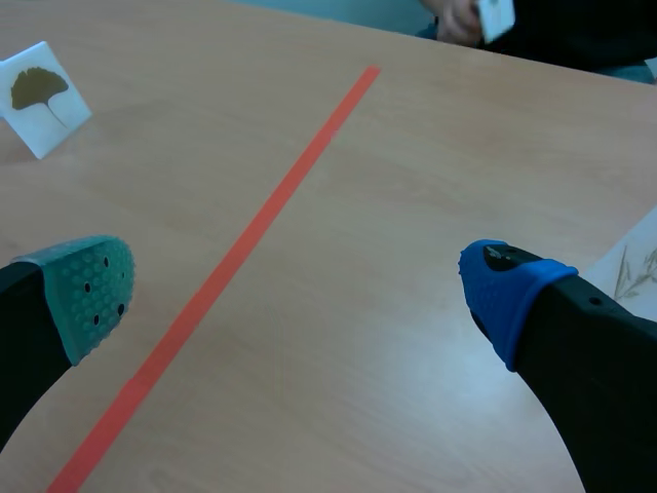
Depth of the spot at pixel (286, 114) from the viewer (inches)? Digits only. 19.7
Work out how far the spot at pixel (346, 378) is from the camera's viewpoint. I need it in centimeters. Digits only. 31.5
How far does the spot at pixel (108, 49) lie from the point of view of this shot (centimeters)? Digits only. 60.9
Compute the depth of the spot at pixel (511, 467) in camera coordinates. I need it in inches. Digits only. 10.9
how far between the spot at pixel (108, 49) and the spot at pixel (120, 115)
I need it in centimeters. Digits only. 17.6
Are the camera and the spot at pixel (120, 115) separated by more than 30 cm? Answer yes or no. Yes
